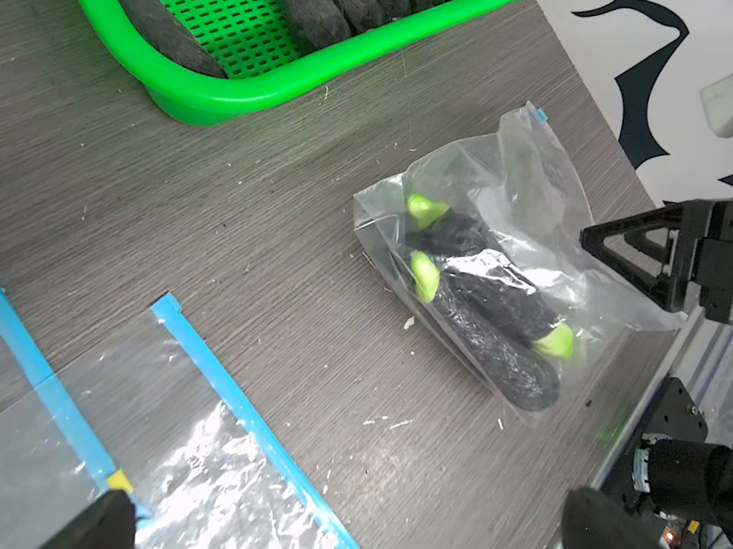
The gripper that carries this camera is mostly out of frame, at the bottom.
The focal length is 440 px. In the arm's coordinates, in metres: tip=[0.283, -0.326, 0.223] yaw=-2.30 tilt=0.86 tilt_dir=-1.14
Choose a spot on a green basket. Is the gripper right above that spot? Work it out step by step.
Green basket: at (312, 83)
Spot straight below the gripper: (200, 451)
Error right in the image ≈ 0.030 m
Error up in the image ≈ 0.187 m
Image right, in the arm's axes = (cos(yaw), sin(yaw)) = (cos(-2.30), sin(-2.30)) = (-0.666, -0.746)
Image up, in the arm's axes = (-sin(yaw), cos(yaw)) = (0.746, -0.666)
Move = error right × image right + error up × image up = 0.030 × (-0.666, -0.746) + 0.187 × (0.746, -0.666) = (0.120, -0.147) m
Goal = tip + move = (0.283, -0.326) + (0.120, -0.147) = (0.403, -0.473) m
Distance to move = √(0.120² + (-0.147)²) = 0.190 m
Lined up (within 0.02 m)? 0.190 ≥ 0.02, so no
